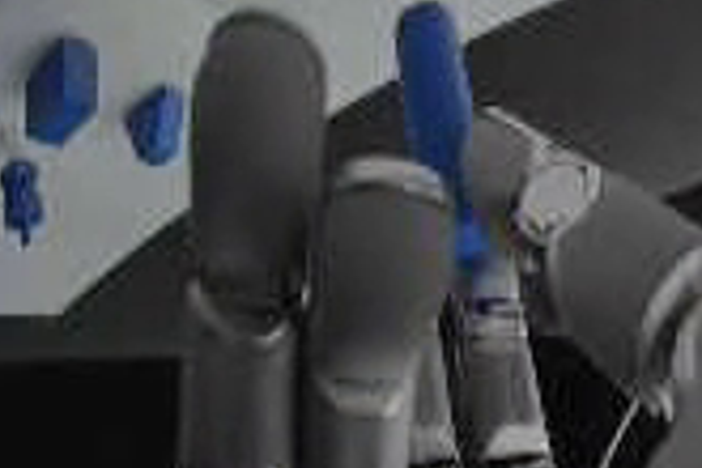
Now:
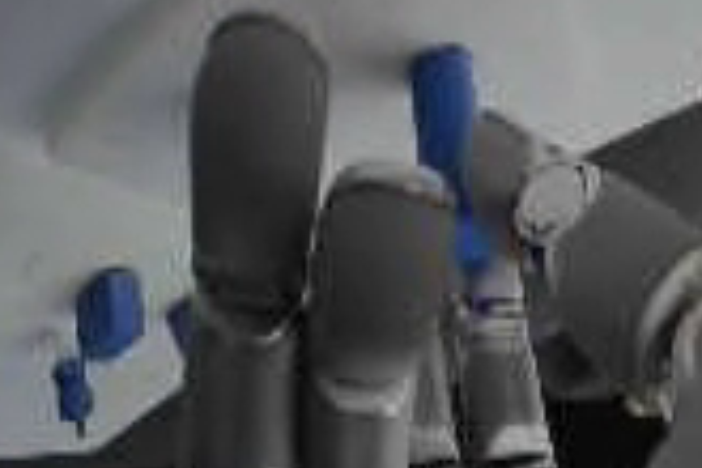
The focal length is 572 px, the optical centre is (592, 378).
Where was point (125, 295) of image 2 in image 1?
[79, 72]
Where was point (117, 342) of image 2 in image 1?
[66, 125]
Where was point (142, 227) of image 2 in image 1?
out of view
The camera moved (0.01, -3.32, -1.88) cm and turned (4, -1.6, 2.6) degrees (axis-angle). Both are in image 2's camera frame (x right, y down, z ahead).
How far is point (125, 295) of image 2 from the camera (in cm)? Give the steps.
In image 1: (79, 72)
Lens distortion: too large to triangulate
Estimated depth: about 13.5 cm
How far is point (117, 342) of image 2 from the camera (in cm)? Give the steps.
In image 1: (66, 125)
Lens distortion: too large to triangulate
Estimated depth: about 13.3 cm
